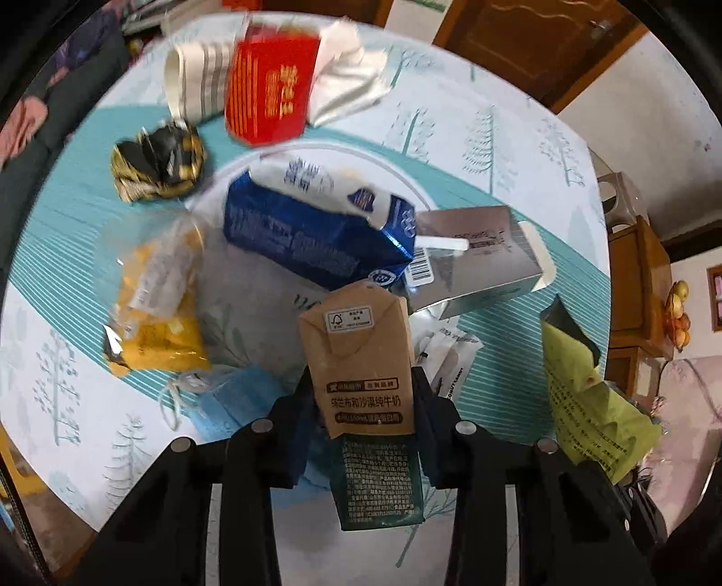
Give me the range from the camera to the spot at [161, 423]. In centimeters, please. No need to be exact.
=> Maybe 13 cm.
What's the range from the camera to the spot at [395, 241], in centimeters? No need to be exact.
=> I'd estimate 12 cm.
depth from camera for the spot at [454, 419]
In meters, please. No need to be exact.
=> Looks like 0.08 m.
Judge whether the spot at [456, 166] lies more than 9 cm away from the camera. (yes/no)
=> Yes.
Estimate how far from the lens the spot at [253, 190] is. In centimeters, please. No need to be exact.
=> Close to 12 cm.
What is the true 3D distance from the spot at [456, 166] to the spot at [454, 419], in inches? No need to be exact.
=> Best guess: 8 in.
